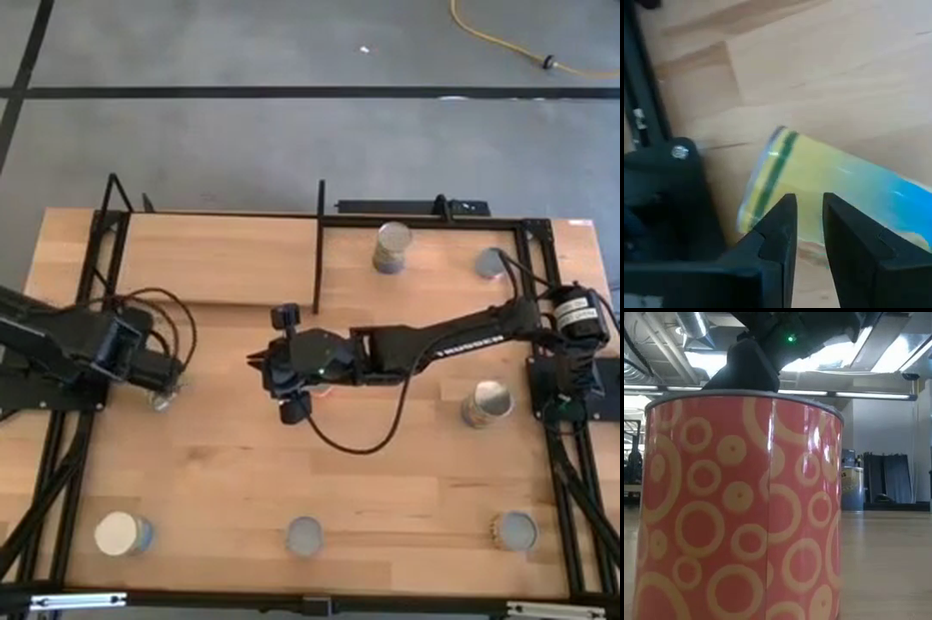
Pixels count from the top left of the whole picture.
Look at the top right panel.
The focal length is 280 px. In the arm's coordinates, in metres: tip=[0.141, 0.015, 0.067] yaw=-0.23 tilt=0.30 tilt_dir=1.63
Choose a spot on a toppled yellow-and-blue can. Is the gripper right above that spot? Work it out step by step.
Toppled yellow-and-blue can: pixel (855, 183)
Spot straight below the gripper: (806, 192)
Error right in the picture ~ 0.025 m
Error up in the picture ~ 0.005 m
Picture right, in the arm's axes = (cos(yaw), sin(yaw)) = (cos(-0.23), sin(-0.23)) = (0.974, -0.228)
Picture up, in the arm's axes = (-sin(yaw), cos(yaw)) = (0.228, 0.974)
Move = error right * picture right + error up * picture up = 0.025 * (0.974, -0.228) + 0.005 * (0.228, 0.974) = (0.025, -0.001) m
New position = tip + move = (0.141, 0.015) + (0.025, -0.001) = (0.166, 0.014) m
Length of the move = sqrt(0.025**2 + (-0.001)**2) = 0.025 m
Lined up (within 0.02 m)? 0.025 >= 0.02, so no
